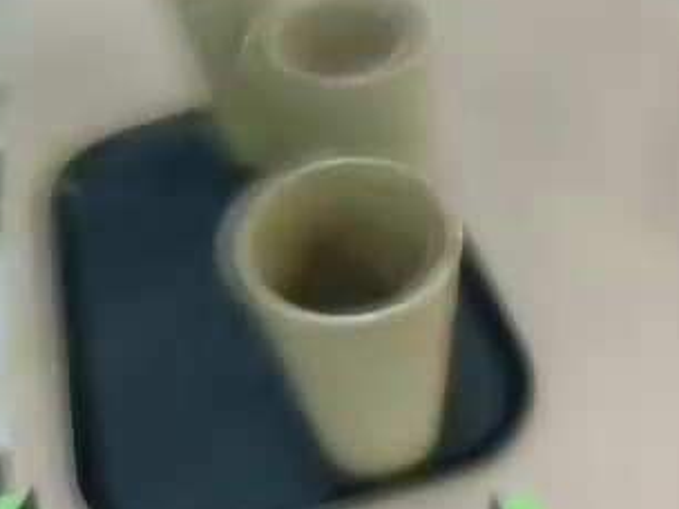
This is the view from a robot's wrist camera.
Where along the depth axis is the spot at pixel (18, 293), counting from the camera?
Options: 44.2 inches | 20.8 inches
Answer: 20.8 inches
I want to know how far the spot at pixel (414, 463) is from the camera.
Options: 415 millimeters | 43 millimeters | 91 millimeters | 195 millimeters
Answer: 415 millimeters
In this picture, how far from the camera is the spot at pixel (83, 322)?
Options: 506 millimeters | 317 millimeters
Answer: 506 millimeters
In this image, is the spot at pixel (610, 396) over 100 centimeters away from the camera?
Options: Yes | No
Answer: No
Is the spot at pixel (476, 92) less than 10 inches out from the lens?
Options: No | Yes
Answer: No
